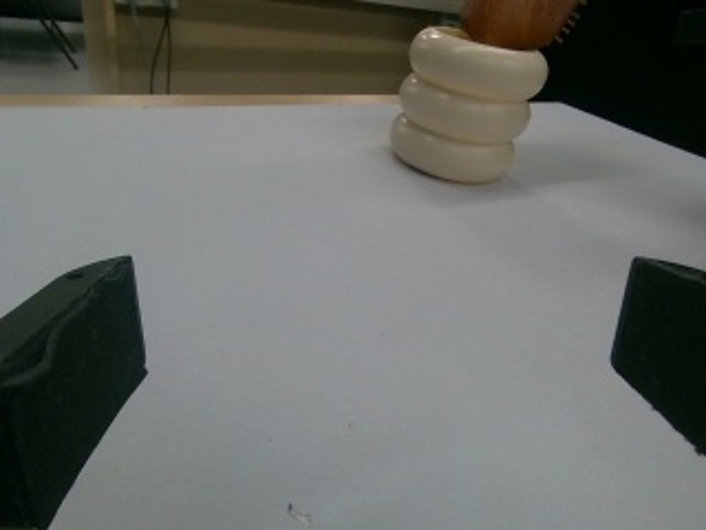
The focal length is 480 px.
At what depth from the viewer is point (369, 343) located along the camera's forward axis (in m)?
0.21

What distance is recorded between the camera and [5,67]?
264.2 centimetres

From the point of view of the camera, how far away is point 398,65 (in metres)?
1.87

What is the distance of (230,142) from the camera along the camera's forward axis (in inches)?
14.68

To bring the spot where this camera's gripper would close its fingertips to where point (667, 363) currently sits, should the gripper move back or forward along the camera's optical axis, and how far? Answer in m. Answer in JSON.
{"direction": "back", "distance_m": 0.027}

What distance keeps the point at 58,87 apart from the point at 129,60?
1449 mm

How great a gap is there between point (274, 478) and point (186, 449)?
3.0 cm

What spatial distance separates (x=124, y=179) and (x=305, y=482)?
8.87 inches

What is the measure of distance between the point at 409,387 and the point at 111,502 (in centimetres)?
11.2

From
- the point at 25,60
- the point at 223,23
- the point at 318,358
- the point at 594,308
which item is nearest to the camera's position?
the point at 318,358

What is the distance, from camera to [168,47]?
4.695 feet

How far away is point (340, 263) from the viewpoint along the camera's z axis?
25.8 cm

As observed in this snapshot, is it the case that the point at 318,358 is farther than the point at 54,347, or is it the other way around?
the point at 318,358

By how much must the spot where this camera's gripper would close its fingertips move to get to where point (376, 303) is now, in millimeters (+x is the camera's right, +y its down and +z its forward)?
(7, 17, 123)

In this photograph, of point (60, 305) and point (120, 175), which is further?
point (120, 175)

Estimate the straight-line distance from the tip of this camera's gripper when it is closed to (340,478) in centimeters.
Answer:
8.0

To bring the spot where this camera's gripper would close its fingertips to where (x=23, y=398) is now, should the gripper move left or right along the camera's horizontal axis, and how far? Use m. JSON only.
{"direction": "left", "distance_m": 0.044}

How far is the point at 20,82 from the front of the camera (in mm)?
2458

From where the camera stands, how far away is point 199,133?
0.38 metres

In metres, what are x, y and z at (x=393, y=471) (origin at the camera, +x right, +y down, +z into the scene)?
(0.013, 0.069, 0.160)

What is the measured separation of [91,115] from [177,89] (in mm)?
1277

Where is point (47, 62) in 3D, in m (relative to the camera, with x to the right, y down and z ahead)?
(-1.874, -1.239, 2.815)

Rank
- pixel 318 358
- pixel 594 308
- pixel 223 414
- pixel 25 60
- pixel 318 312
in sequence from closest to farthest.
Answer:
pixel 223 414, pixel 318 358, pixel 318 312, pixel 594 308, pixel 25 60

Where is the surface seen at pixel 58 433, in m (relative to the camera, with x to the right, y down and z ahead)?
(-0.040, 0.023, 0.063)

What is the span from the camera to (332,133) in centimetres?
43.3

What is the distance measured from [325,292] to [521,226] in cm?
17.5
